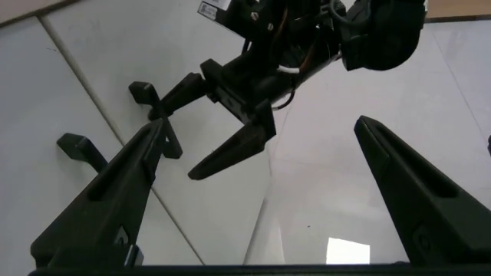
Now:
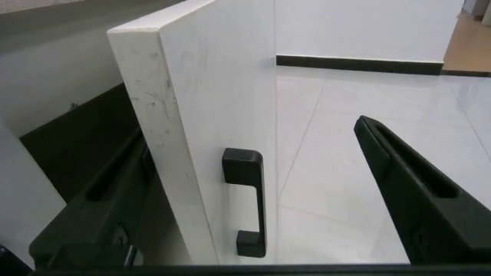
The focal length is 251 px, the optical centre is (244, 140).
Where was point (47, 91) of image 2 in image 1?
[98, 54]
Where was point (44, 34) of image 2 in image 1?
[93, 14]
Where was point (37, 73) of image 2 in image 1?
[92, 41]
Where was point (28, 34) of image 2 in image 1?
[86, 15]
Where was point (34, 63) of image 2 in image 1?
[90, 34]
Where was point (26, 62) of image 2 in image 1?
[86, 34]
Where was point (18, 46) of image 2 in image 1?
[82, 23]
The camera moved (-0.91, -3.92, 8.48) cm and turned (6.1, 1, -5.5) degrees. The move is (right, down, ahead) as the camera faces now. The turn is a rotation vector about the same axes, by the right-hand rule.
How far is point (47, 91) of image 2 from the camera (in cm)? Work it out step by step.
Same point in image 1: (98, 54)
Lens distortion: small
Corrected for the turn = (98, 54) rotated by (-6.1, -1, 5.5) degrees = (104, 69)
Shift in x = 104 - 47 = 57 px
Pixels from centre = 104 - 244 = -140 px
Depth = (focal length * move right - pixels from centre * move ahead) / shift = (251 * (-0.91) - (-140) * 8.48) / 57 = (-228.41 - (-1187.2)) / 57 = 958.79 / 57 = 16.8 cm
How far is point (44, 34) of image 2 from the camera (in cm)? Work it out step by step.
Same point in image 1: (93, 14)
Lens distortion: small
Corrected for the turn = (93, 14) rotated by (-6.1, -1, 5.5) degrees = (106, 32)
Shift in x = 106 - 44 = 62 px
Pixels from centre = 106 - 244 = -138 px
Depth = (focal length * move right - pixels from centre * move ahead) / shift = (251 * (-0.91) - (-138) * 8.48) / 62 = (-228.41 - (-1170.24)) / 62 = 941.83 / 62 = 15.2 cm
